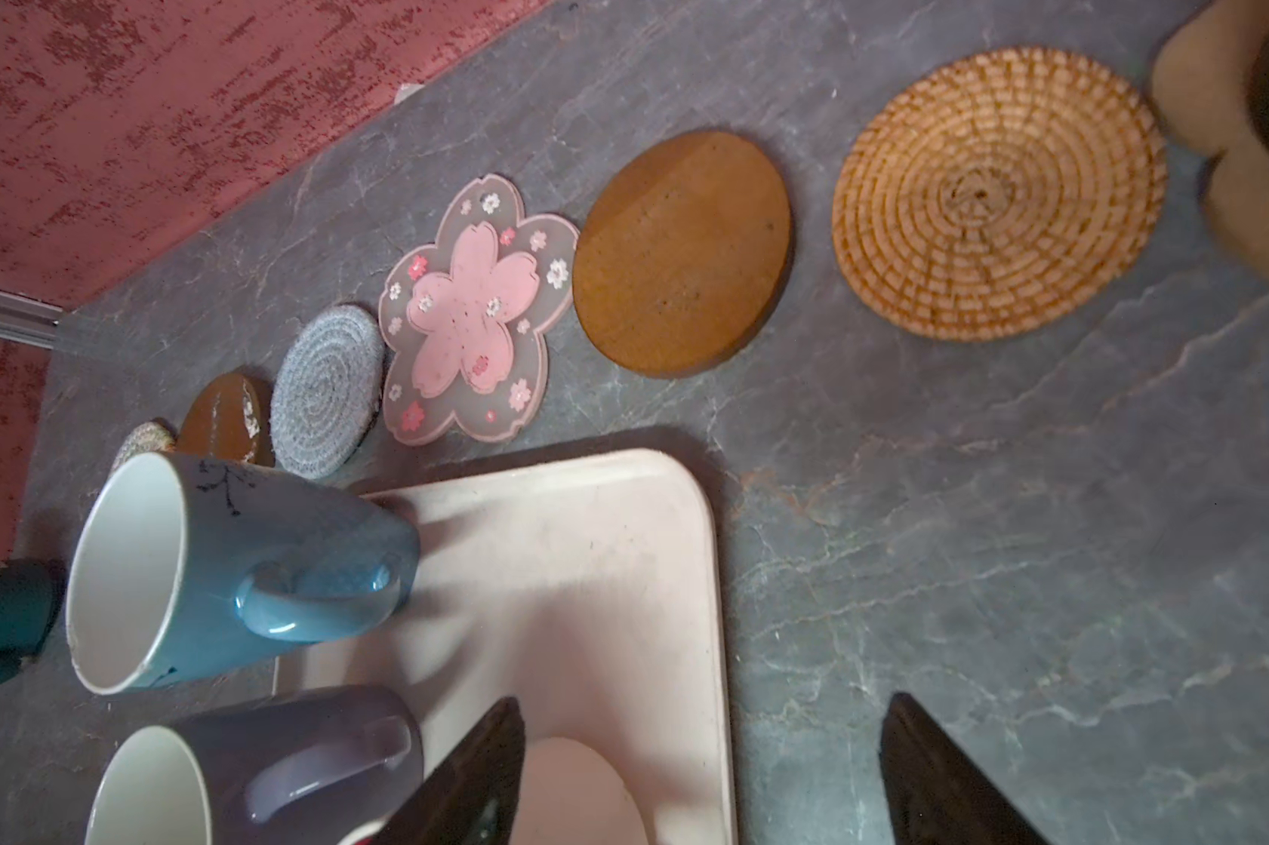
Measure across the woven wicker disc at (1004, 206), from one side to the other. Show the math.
True size ≈ 10.6 cm
Edge pixels: (923, 79), (1072, 311)
Size in pixels = √((1072 - 923)² + (311 - 79)²) = 276 px
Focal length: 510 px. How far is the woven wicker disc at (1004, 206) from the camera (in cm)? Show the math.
Distance = focal length · true size / size in pixels = 510 · 10.6 / 276 = 19.6 cm
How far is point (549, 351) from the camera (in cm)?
26.6
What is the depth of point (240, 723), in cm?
20.2
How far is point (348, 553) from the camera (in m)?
0.228
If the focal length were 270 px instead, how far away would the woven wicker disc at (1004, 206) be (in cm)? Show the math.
Distance = focal length · true size / size in pixels = 270 · 10.6 / 276 = 10.4 cm
